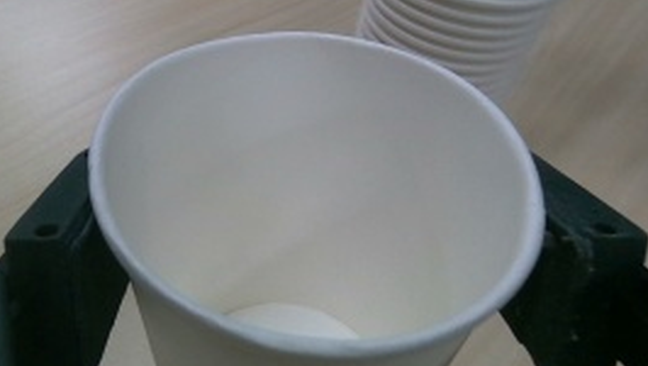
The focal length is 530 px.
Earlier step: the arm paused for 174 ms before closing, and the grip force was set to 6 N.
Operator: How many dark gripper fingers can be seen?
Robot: There are two dark gripper fingers.
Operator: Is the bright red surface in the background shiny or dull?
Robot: The surface in the background isn't bright red; it is a light brown, wood-like colour.
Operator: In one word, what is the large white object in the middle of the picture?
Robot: Cup
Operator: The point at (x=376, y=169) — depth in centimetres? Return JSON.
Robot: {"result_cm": 10.3}
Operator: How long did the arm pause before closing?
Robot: 174 ms
